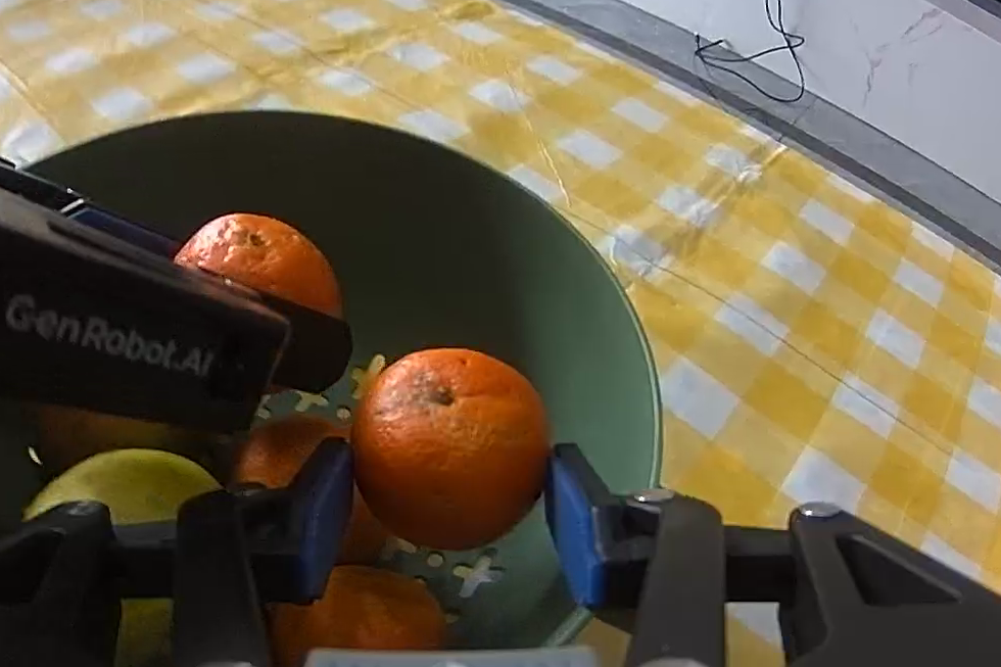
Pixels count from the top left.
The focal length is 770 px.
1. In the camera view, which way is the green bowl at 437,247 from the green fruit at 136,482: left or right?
right
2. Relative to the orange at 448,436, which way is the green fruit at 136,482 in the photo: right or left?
left
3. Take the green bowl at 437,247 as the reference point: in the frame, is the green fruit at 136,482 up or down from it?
down
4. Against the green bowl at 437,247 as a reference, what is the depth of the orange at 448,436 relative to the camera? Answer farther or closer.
closer
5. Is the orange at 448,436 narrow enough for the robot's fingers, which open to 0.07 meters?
Yes.
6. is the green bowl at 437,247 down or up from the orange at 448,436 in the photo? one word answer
up
